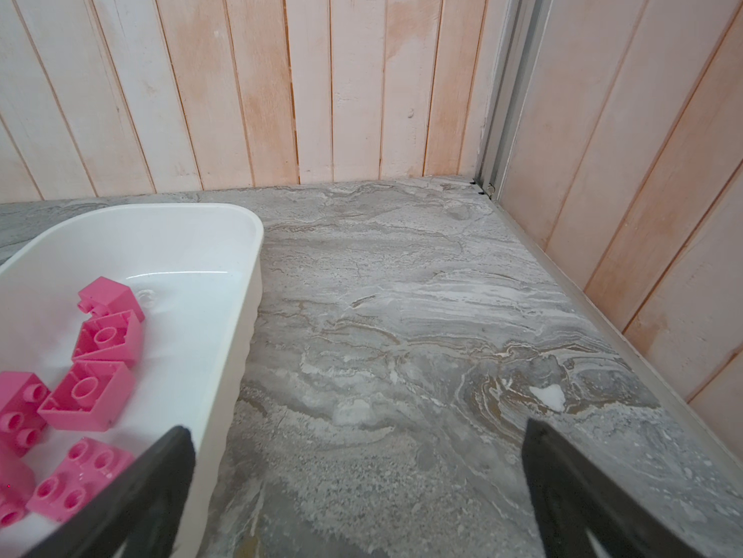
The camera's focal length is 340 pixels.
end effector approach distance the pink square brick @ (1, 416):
61 mm
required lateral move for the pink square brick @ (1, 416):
left
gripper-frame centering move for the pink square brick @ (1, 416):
left 183 mm / down 65 mm
